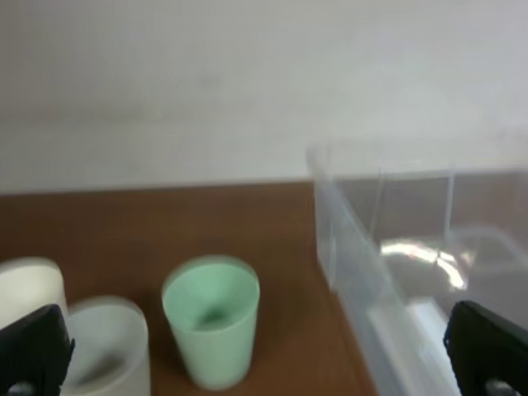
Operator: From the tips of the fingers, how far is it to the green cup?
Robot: Around 27.8 cm
